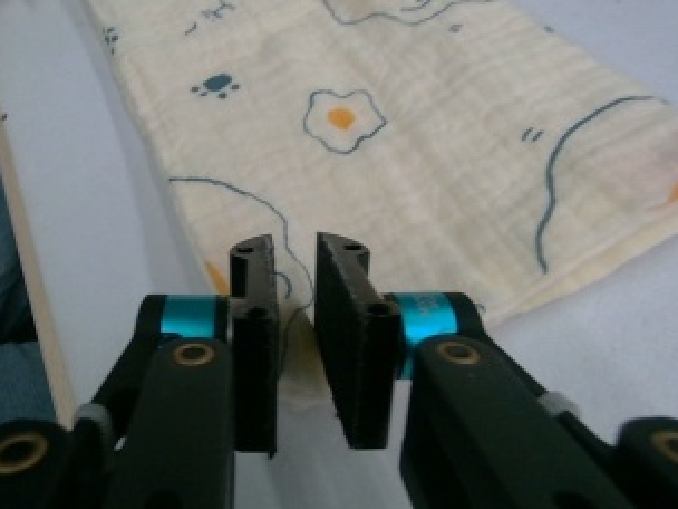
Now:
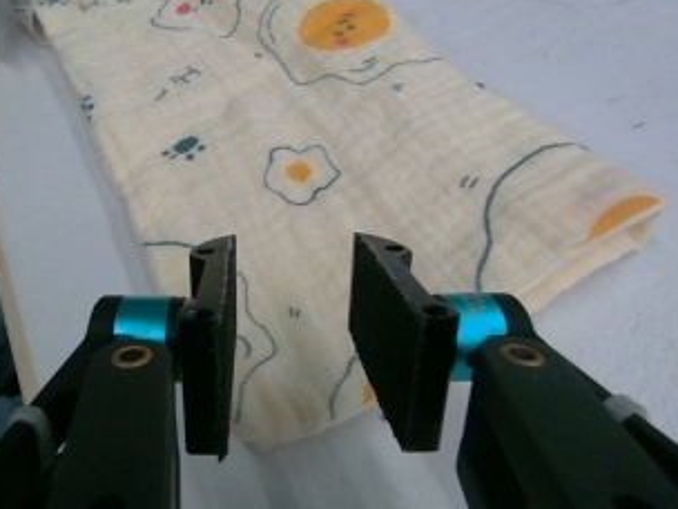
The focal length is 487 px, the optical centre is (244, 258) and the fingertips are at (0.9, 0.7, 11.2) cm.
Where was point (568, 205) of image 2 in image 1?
[646, 164]
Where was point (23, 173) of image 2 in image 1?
[42, 106]
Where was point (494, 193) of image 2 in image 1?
[559, 147]
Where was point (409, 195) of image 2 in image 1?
[463, 146]
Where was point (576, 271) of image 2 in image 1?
[650, 237]
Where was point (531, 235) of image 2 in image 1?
[602, 195]
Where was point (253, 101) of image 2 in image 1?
[292, 40]
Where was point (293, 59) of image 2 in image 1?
out of view
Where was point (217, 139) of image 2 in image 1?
[252, 79]
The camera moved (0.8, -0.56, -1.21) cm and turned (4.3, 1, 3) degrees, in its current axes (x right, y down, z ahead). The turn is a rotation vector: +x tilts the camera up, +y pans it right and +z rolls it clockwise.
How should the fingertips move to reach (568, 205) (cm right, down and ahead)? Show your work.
Match in image 1: (646, 164)
Lens distortion: small
With the camera's turn undone = (646, 164) rotated by (-4.3, -1, -3) degrees = (623, 182)
Disparity in x = 623 - 568 = 55 px
Pixels from centre = 623 - 244 = 379 px
Depth = (focal length × move right - pixels from centre × move ahead) / disparity = (487 × 0.8 - 379 × (-1.21)) / 55 = (389.6 - (-458.59)) / 55 = 848.19 / 55 = 15.4 cm
Right of the camera ≈ 10.4 cm
Down from the camera ≈ -1.7 cm
From the fingertips = (right, down, depth) - fingertips = (10.4, -1.7, 15.4) - (0.9, 0.7, 11.2) = (9.5, -2.4, 4.2) cm
Would the fingertips close on that exact spot? no
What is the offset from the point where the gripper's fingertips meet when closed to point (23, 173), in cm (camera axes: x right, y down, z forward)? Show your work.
Match in image 1: (42, 106)
Lens distortion: small
With the camera's turn undone = (42, 106) rotated by (-4.3, -1, -3) degrees = (29, 155)
Disparity in y = 155 - 173 = -18 px
Pixels from centre = 155 - 258 = -103 px
Depth = (focal length × move down - pixels from centre × move ahead) / disparity = (487 × (-0.56) - (-103) × (-1.21)) / (-18) = (-272.72 - 124.63) / (-18) = -397.35 / (-18) = 22.1 cm
Right of the camera = (x - centre x) × depth / focal length = (23 - 244) × 22.1 / 487 = -10.0 cm
Down from the camera = (y - centre y) × depth / focal length = (173 - 258) × 22.1 / 487 = -3.9 cm
From the fingertips = (right, down, depth) - fingertips = (-10.0, -3.9, 22.1) - (0.9, 0.7, 11.2) = (-10.9, -4.6, 10.9) cm
Would the fingertips close on that exact spot? no
